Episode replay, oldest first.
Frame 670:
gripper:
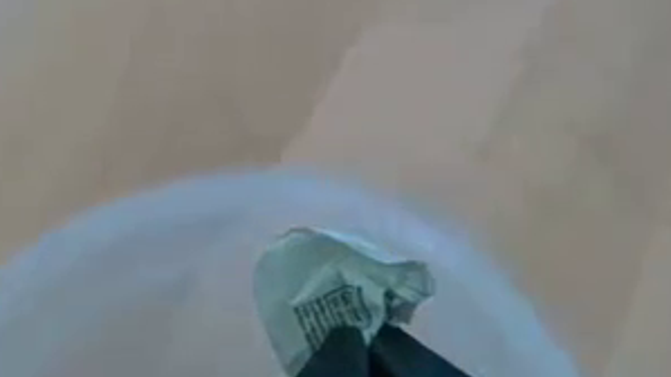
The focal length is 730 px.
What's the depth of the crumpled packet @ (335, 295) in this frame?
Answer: ~11.0cm
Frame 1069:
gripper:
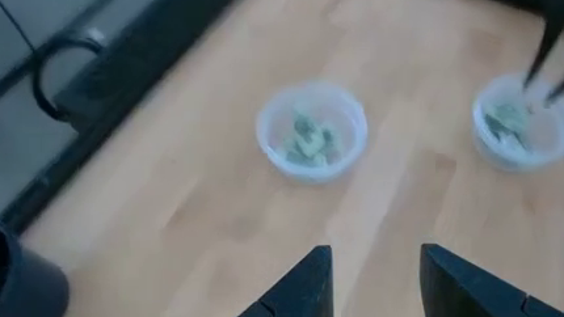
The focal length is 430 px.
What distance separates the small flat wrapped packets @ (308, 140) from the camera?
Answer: ~44.2cm
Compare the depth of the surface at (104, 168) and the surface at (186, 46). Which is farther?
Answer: the surface at (186, 46)
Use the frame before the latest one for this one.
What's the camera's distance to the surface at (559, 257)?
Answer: ~18.9cm
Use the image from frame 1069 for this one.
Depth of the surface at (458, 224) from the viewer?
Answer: ~40.9cm
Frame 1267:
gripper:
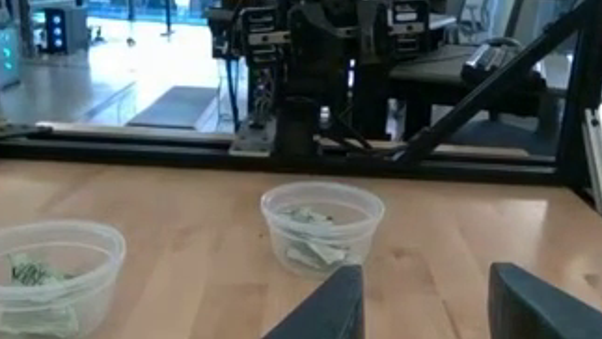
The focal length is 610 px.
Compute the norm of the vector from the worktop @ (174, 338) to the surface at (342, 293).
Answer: ~35.6cm
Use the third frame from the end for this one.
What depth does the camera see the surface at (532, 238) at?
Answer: ~19.1cm
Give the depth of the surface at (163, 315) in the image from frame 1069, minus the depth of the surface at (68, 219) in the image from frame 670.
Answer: 19.8cm
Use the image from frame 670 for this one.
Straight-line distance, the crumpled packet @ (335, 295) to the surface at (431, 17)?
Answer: ~14.3cm
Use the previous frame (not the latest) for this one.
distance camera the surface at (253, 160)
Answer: ~46.4cm
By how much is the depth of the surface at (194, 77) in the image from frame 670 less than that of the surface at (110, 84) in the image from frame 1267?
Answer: 417.6cm
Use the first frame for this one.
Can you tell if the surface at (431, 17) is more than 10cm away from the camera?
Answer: yes
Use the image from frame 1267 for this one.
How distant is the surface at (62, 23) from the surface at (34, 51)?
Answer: ~31.1cm
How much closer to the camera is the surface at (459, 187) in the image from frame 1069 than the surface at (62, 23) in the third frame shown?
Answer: 442.4cm
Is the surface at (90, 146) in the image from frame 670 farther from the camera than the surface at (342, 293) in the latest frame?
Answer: yes
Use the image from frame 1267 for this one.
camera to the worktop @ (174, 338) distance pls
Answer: ~42.2cm
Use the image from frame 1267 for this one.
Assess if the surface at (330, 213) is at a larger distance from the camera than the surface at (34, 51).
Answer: no
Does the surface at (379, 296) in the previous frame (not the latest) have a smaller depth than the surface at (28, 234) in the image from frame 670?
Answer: no
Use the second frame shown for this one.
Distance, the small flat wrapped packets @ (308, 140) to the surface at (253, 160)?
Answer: ~6.5cm
